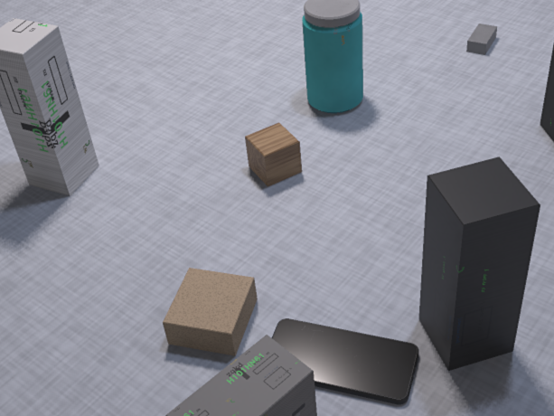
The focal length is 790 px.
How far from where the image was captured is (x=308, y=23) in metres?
1.034

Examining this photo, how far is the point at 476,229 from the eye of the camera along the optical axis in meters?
0.649

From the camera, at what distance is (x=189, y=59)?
49.22 inches

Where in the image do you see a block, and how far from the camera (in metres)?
(274,154), 0.973 metres

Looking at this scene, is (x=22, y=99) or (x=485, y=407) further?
(x=22, y=99)

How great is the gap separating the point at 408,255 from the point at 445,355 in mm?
153

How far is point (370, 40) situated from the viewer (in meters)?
1.248

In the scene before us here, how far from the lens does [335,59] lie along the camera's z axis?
3.423ft

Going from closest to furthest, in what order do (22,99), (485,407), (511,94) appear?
(485,407), (22,99), (511,94)

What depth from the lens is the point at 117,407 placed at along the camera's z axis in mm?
771

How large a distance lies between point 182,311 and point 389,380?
220mm

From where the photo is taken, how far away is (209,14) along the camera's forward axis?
135.7 centimetres

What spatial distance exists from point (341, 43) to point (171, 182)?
0.285 meters

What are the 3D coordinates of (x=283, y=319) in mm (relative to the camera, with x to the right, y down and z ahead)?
(7, 117, 826)

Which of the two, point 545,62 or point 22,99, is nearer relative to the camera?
point 22,99

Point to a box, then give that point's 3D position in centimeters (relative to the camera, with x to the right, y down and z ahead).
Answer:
(475,260), at (17.0, 4.5, 67.5)

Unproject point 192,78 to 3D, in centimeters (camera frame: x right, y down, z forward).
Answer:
(-13.0, -19.8, 120.8)

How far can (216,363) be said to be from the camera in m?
0.802

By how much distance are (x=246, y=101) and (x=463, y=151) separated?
0.322 m
